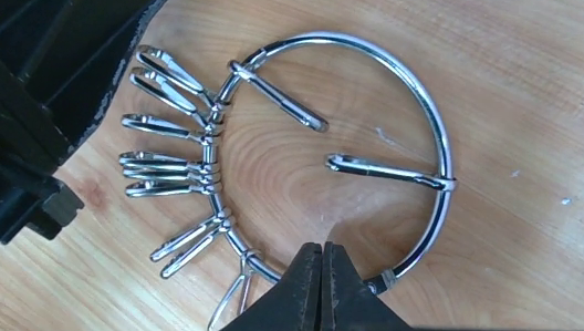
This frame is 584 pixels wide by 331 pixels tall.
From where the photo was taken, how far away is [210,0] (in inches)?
6.38

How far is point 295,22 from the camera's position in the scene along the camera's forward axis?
0.15 meters

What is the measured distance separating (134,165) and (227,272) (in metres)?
0.06

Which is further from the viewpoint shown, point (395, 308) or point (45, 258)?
point (45, 258)

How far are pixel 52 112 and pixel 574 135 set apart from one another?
132 mm

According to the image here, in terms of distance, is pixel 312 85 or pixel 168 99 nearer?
pixel 312 85

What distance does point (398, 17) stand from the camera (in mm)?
134

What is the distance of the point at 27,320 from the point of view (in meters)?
0.24

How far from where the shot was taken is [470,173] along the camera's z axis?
130mm

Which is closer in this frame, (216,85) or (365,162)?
(365,162)

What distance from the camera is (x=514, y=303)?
128 millimetres

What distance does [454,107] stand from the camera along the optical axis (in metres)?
0.13

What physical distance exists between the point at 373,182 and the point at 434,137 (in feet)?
0.07

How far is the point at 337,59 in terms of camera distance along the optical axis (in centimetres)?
14.4

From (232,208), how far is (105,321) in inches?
3.58

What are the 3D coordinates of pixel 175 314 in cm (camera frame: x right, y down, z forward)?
(-4.7, 6.0, 19.0)

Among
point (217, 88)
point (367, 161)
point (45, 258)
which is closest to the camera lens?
point (367, 161)

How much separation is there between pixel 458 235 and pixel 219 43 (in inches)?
3.87

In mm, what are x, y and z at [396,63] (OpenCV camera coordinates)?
(30, -29, 135)

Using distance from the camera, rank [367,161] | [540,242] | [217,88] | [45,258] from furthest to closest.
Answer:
[45,258] > [217,88] > [367,161] > [540,242]

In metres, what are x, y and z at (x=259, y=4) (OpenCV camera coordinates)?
(-0.010, -0.050, 0.154)

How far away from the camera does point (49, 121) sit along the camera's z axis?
109 millimetres
